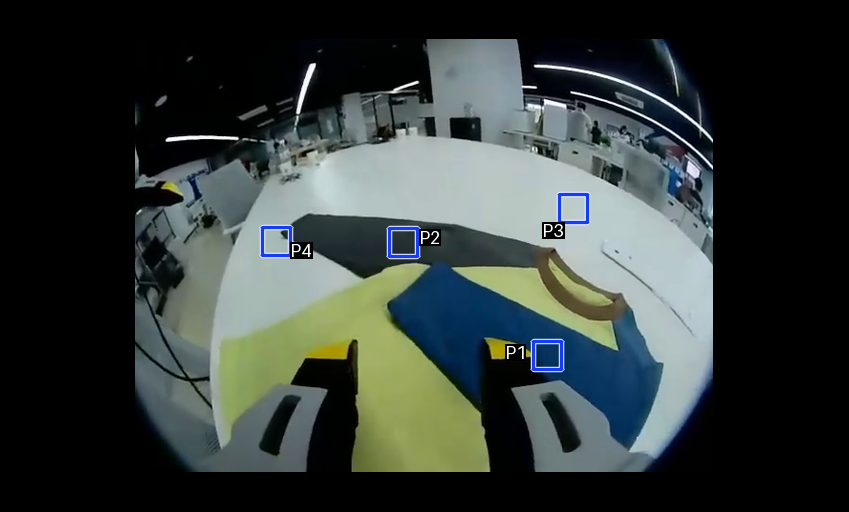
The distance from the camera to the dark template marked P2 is 28.2 cm.
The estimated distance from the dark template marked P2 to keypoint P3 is 36.7 cm.
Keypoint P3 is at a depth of 33.9 cm.
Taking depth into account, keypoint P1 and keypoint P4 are 45.7 cm apart.
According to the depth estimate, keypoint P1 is 13.5 cm from the camera.
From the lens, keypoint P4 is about 32.6 cm away.
